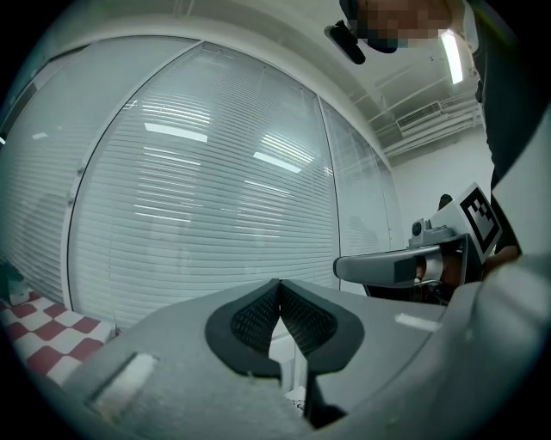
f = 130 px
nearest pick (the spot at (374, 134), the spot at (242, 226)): The spot at (242, 226).
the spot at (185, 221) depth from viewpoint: 13.0in.
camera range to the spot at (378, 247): 37.2in.
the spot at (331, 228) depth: 25.2in.
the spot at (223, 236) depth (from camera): 15.0in.
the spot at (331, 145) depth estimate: 31.3in.
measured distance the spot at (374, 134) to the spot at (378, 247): 92.6in.
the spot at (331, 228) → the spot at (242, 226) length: 18.0in.
